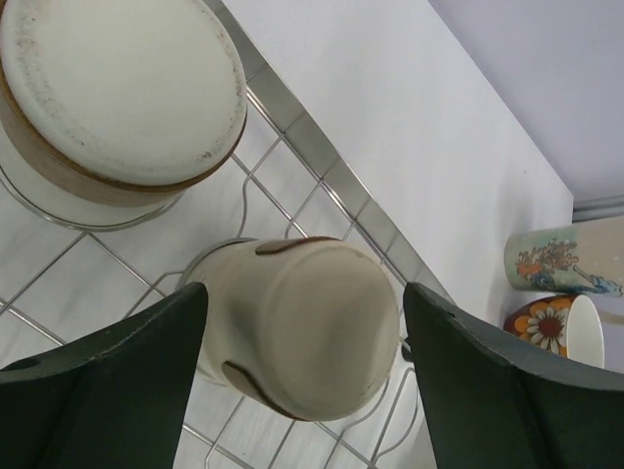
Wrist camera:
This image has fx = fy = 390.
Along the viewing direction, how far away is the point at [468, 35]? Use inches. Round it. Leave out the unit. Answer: 19
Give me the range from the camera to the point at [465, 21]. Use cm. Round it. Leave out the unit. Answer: 47
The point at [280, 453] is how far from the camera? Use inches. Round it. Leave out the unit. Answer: 11
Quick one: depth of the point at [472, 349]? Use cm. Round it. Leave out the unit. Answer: 9
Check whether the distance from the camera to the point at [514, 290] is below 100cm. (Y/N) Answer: Y
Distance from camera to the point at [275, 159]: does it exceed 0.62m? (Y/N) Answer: N
